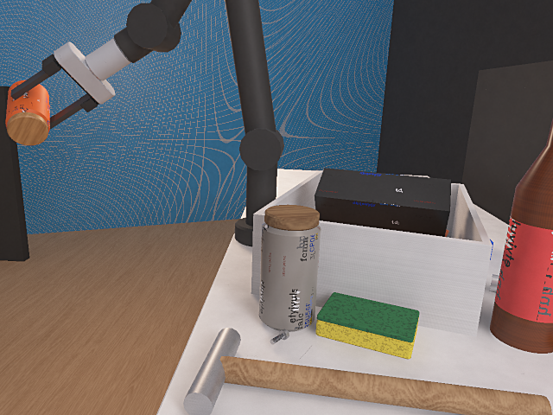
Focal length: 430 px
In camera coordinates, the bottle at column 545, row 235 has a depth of 471 mm.
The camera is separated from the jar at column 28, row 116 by 770 mm.
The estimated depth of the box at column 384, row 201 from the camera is 659 mm.
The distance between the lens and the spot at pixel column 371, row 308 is 535 mm.
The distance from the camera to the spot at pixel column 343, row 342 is 507 mm.
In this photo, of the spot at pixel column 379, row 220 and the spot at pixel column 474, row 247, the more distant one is the spot at pixel column 379, row 220.
